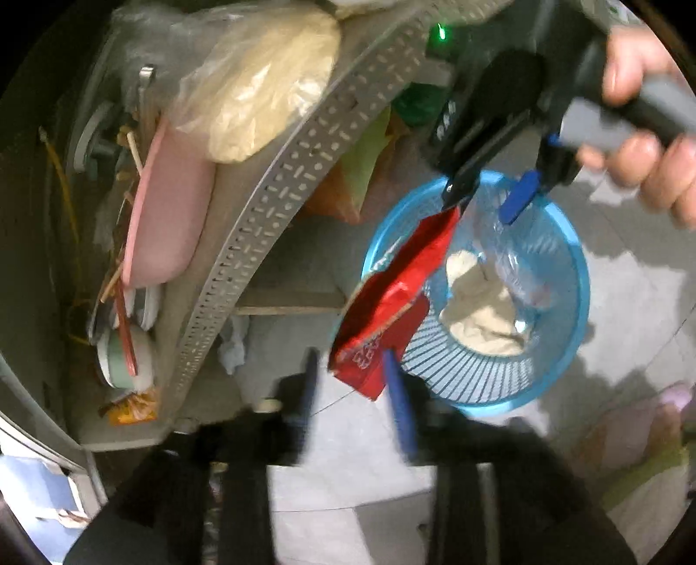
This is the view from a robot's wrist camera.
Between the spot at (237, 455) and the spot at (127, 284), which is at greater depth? the spot at (127, 284)
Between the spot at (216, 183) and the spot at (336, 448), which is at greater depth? the spot at (336, 448)
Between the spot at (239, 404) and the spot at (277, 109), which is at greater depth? the spot at (239, 404)
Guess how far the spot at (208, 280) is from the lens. roughly 0.292 metres
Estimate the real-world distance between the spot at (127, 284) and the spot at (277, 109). roughly 0.254 metres
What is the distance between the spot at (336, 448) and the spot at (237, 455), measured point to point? roughly 0.647 metres
